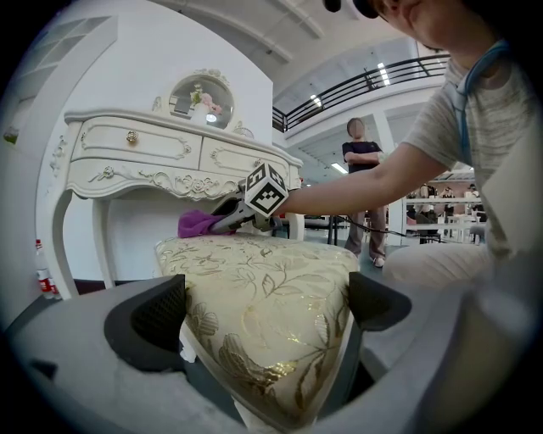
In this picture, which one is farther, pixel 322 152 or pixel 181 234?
pixel 322 152

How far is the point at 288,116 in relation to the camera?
135.20 inches

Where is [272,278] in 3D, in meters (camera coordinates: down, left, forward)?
(0.053, -0.001, 0.101)

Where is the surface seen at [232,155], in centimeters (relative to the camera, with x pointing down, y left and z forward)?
(-20.9, 13.6, 41.3)

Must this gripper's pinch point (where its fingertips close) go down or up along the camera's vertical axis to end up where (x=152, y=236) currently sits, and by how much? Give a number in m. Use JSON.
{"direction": "down", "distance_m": 0.056}

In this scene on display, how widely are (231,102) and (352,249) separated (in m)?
1.698

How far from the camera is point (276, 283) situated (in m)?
0.093

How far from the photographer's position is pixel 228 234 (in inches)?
11.83

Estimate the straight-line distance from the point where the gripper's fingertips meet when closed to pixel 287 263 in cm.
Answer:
2.7

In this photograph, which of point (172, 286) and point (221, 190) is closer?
point (172, 286)

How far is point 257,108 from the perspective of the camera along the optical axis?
0.943 m

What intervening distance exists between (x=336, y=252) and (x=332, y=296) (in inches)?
4.52

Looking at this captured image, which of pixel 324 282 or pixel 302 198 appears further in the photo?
pixel 302 198

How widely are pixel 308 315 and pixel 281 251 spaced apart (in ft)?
0.386

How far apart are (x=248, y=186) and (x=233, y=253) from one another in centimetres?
13.7

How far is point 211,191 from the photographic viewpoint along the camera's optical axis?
1.216 feet

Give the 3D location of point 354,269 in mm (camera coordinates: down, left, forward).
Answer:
(66, -102, 134)

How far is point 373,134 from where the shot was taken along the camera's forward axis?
2.217m

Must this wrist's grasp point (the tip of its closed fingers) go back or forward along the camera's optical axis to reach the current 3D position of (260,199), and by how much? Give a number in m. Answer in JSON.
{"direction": "forward", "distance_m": 0.124}

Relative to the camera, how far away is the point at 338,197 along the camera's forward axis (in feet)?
0.805

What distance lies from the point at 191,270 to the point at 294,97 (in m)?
4.788

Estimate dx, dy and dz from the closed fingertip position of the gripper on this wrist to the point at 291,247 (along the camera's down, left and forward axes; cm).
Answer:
(-0.1, -2.6, 9.6)

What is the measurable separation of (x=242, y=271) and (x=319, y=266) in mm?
79

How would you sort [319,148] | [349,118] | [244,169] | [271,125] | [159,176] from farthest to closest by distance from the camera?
[319,148]
[349,118]
[271,125]
[244,169]
[159,176]

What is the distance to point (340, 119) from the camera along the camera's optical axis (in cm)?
206.9

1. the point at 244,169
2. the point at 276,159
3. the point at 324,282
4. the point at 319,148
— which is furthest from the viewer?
the point at 319,148

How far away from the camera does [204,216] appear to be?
276mm
